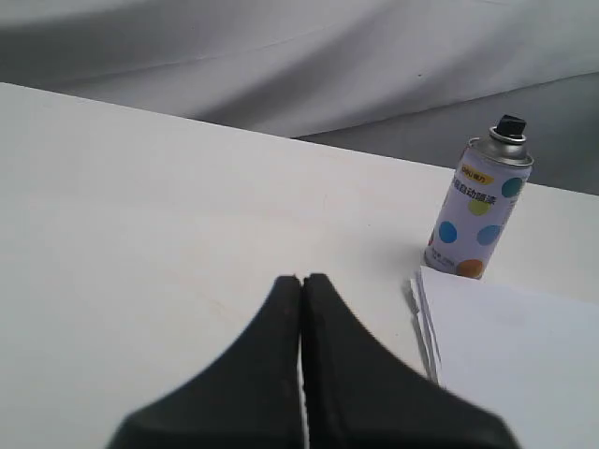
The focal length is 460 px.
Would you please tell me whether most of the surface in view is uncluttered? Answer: Yes, it is mostly clear.
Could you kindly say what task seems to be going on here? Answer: The gripper seems to be held over a table with a can and a flat white item on it, but the exact task isn't clear.
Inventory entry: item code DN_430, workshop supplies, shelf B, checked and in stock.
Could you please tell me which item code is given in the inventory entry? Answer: The item code given is DN_430.
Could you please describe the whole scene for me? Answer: A pale tabletop is mostly empty, with a lavender spray can decorated with coloured dots standing toward the right. A flat white item lies in front of the can, and a dark shape that looks like part of the gripper rises from the bottom edge. The background behind the table is plain grey.
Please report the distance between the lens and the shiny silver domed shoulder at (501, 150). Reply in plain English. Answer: 394mm from the camera.
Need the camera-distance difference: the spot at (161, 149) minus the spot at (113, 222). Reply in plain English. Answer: The spot at (161, 149) is 139mm farther back.
